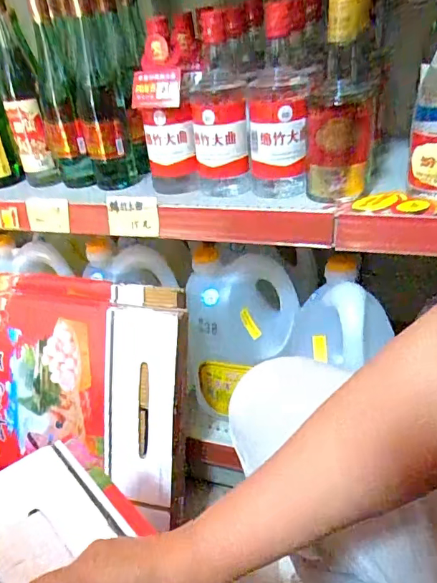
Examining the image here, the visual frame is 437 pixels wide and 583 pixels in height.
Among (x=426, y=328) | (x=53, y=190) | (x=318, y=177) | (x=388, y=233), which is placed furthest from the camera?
(x=53, y=190)

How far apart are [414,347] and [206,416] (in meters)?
0.58

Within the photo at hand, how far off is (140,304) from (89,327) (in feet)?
0.26

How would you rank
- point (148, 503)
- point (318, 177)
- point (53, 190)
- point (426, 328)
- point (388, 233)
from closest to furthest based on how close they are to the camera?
point (426, 328)
point (388, 233)
point (318, 177)
point (148, 503)
point (53, 190)

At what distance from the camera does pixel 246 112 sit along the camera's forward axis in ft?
2.09

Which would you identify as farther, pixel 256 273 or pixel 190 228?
pixel 256 273

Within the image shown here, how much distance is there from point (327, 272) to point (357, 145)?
0.18 meters

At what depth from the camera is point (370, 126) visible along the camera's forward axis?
0.67m

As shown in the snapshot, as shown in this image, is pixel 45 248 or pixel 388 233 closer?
pixel 388 233

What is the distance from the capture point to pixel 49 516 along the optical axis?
417 millimetres

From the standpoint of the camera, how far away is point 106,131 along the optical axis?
73.8 centimetres

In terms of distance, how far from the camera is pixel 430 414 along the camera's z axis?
0.28m

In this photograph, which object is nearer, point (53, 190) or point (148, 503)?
point (148, 503)

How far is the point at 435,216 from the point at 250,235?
213mm

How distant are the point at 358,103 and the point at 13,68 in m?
0.51

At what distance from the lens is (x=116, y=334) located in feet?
2.25

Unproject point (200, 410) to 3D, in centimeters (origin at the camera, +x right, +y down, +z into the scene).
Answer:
(-3.1, 20.6, 81.9)

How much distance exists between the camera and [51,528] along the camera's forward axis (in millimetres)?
406

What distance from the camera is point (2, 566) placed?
0.38 m

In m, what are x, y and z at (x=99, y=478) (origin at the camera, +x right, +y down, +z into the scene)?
(-0.117, 0.185, 0.458)

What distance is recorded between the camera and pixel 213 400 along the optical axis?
0.80 m

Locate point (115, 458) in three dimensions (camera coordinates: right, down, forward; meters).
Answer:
(-0.152, 0.246, 0.687)

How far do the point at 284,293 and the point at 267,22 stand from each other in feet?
1.19
